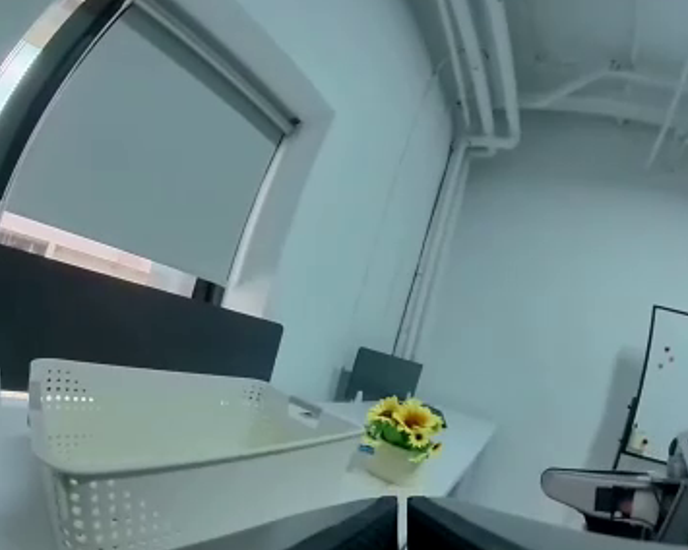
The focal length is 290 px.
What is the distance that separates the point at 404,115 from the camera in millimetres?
1469

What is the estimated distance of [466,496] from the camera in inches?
56.91

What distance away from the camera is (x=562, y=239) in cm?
175.8

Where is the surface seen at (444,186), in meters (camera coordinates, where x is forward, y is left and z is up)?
(1.994, -0.671, 0.634)

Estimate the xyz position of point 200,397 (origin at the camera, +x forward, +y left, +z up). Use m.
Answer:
(0.422, 0.233, -0.181)

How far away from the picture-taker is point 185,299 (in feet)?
2.061

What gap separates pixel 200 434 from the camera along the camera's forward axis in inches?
16.23

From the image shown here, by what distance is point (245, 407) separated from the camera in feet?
1.570

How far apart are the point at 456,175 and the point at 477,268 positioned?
675 mm

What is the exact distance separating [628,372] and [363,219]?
1.877m

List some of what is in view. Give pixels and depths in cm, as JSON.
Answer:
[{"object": "basket", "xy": [150, 465], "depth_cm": 15.0}]

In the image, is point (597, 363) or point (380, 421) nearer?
point (380, 421)

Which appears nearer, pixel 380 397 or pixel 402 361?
pixel 380 397

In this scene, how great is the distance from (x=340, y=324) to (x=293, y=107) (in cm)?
86.4

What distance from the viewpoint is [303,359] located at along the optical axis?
3.514 feet

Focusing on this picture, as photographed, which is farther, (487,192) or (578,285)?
(487,192)

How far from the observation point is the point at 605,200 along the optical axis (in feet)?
5.587

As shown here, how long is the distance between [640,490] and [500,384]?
5.943ft
